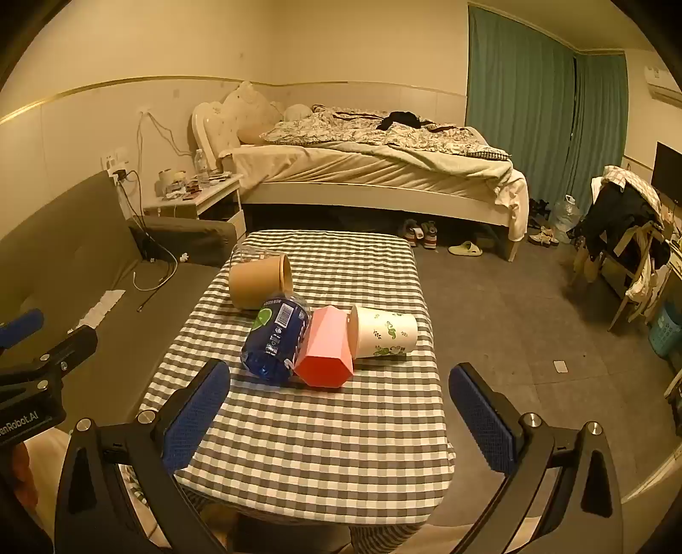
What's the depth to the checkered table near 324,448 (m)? Depth: 0.247 metres.
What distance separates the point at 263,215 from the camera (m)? Maybe 1.819 metres.
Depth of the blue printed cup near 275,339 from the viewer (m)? Maybe 0.295 metres.
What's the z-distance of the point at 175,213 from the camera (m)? Looks like 1.037 metres.
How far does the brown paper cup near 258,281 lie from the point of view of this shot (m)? Looks like 0.370 metres.
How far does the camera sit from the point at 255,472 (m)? About 0.217 metres from the camera.
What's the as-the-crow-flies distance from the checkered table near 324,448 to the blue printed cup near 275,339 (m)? Best guess: 0.137 metres.
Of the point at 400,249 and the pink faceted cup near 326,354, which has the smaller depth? The pink faceted cup near 326,354 sits closer.
